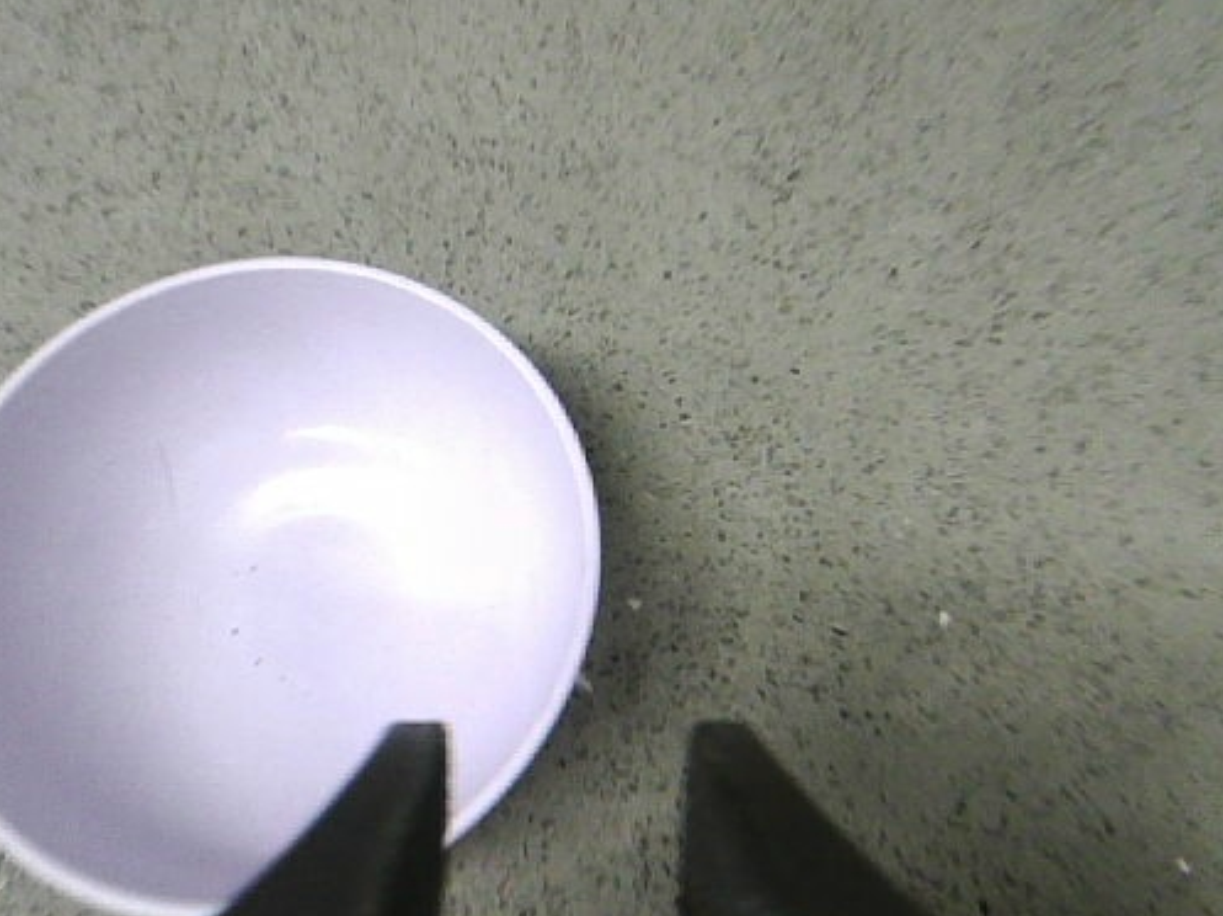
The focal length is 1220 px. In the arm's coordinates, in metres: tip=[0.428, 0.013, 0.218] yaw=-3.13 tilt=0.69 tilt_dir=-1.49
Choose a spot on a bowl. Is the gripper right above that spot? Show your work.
Bowl: pixel (269, 515)
Going straight down, the gripper lands at: (599, 871)
Error right in the image ≈ -0.078 m
Error up in the image ≈ 0.079 m
Image right, in the arm's axes = (cos(yaw), sin(yaw)) = (cos(-3.13), sin(-3.13)) = (-1.000, -0.012)
Image up, in the arm's axes = (-sin(yaw), cos(yaw)) = (0.012, -1.000)
Move = error right × image right + error up × image up = -0.078 × (-1.000, -0.012) + 0.079 × (0.012, -1.000) = (0.079, -0.078) m
New position = tip + move = (0.428, 0.013) + (0.079, -0.078) = (0.507, -0.065) m
Distance to move = √(0.079² + (-0.078)²) = 0.111 m
Lined up (within 0.02 m)? 0.111 ≥ 0.02, so no
